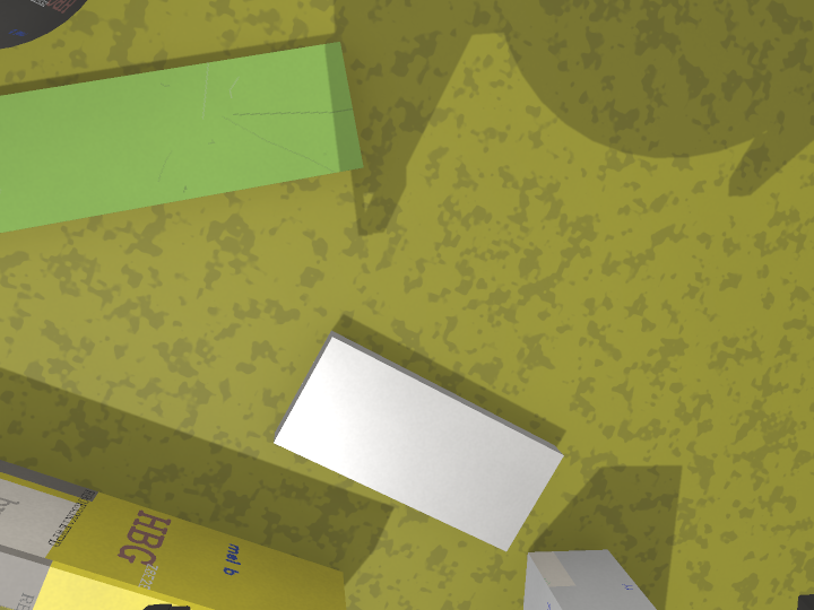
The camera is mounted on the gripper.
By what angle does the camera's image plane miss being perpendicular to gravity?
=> 13 deg
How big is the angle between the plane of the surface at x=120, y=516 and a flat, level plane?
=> 90 deg
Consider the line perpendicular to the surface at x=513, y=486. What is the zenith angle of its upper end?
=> 0 deg
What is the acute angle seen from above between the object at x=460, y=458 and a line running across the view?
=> 30 deg
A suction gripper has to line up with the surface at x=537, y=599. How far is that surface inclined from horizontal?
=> 90 deg
